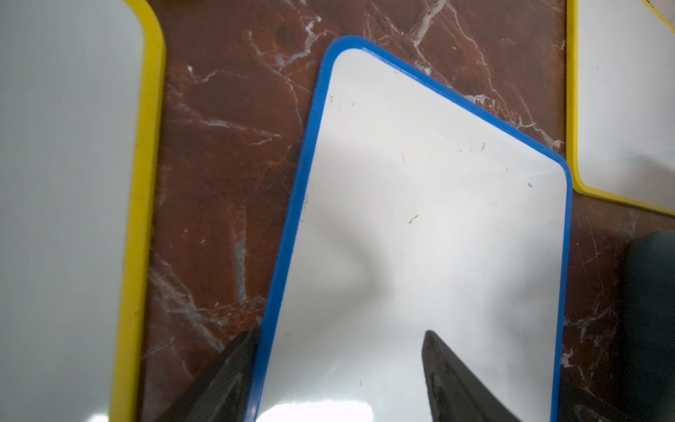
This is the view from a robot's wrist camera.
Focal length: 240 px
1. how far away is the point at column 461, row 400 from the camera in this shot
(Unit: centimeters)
About 6.6 centimeters.
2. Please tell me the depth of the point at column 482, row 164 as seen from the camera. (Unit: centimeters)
About 15.1 centimeters.
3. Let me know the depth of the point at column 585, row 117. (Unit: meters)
About 0.199 meters.
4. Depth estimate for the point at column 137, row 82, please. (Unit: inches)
About 3.3 inches.
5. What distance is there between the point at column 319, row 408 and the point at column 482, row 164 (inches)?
About 6.1 inches.
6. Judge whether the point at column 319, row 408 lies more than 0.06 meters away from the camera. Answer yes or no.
Yes.
